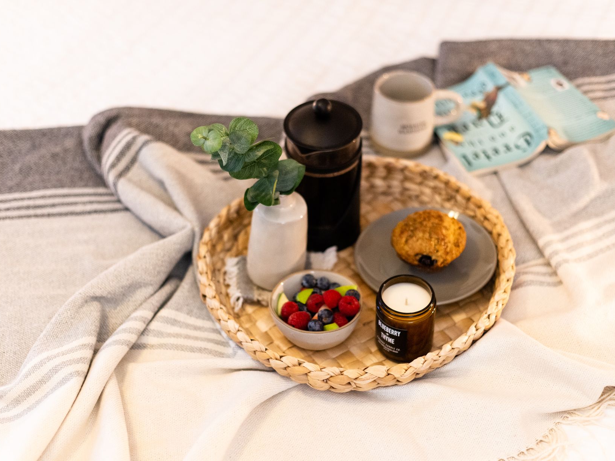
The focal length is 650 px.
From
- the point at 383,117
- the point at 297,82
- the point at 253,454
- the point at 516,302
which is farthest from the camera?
the point at 297,82

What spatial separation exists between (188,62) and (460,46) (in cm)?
54

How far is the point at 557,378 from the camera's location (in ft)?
2.44

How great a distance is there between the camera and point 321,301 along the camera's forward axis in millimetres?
788

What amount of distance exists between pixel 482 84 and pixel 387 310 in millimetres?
633

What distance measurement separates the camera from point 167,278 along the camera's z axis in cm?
93

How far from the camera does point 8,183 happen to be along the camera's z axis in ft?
3.41

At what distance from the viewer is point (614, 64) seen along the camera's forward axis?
4.04ft

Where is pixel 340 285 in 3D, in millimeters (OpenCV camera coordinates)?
(42, 70, 830)

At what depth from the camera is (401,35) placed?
1.39 m

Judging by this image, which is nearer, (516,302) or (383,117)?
(516,302)

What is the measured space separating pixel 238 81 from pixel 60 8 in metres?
0.49

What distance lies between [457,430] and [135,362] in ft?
1.29

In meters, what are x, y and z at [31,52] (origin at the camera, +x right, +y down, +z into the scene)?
(-0.56, -0.36, 1.33)

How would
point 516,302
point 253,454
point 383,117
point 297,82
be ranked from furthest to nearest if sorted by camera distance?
point 297,82 > point 383,117 > point 516,302 > point 253,454

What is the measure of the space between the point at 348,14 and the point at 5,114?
0.74 m

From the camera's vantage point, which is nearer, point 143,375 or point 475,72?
point 143,375

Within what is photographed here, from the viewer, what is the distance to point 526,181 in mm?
1033

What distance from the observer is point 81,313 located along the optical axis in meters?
0.82

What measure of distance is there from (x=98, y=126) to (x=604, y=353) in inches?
32.4

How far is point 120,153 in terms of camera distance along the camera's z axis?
1.04m

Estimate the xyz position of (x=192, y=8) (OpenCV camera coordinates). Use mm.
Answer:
(-257, -495, 1455)
